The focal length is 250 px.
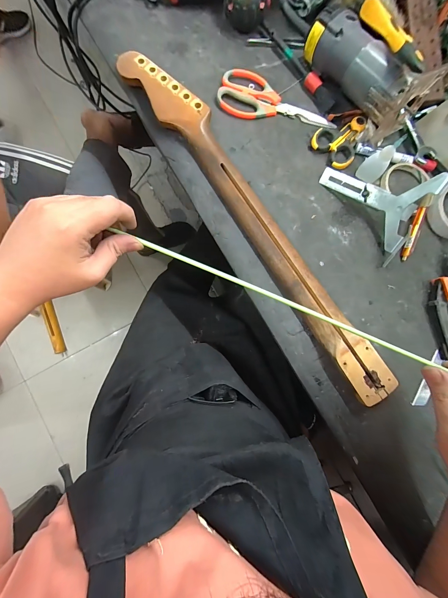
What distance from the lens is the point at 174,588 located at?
17.0 cm

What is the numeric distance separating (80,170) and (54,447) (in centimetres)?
105.0

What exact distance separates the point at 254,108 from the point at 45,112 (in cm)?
138.2

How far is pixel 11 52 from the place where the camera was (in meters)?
1.241

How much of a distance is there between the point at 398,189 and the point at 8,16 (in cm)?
187.0

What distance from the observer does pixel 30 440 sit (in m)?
1.011

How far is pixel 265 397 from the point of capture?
47.3 cm

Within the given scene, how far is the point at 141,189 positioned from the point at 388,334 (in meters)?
1.205

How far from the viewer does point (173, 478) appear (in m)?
0.232

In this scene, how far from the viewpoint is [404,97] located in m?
0.348

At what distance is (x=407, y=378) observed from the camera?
0.377m

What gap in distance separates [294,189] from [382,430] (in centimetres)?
38.7

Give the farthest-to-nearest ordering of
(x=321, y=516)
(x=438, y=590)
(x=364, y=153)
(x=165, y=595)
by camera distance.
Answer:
(x=364, y=153)
(x=438, y=590)
(x=321, y=516)
(x=165, y=595)

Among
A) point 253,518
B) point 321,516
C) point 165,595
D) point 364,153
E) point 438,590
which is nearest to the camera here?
point 165,595

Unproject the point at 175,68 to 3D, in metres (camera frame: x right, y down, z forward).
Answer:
(-0.084, -0.395, 0.434)

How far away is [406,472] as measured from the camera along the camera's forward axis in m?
0.346

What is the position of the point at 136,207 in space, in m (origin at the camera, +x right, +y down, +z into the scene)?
(-0.270, -0.282, 0.779)

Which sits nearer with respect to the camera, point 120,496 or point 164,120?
point 120,496

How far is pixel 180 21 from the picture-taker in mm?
449

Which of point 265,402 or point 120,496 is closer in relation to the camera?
point 120,496

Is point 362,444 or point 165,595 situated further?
point 362,444

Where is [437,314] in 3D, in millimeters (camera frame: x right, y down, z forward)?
(322, 24, 381)

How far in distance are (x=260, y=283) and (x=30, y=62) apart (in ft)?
5.962
